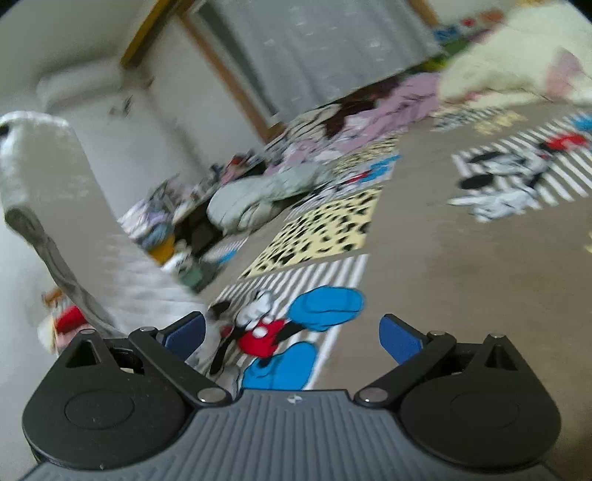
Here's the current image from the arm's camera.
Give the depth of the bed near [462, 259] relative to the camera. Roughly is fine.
24 cm

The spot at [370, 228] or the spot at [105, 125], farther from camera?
The spot at [105, 125]

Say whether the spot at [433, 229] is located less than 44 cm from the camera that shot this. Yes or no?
Yes

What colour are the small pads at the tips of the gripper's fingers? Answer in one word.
Blue

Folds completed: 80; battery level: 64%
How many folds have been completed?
80 folds

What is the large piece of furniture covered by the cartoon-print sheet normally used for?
It is normally used for sleeping or resting on.

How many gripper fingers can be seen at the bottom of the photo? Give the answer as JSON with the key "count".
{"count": 2}

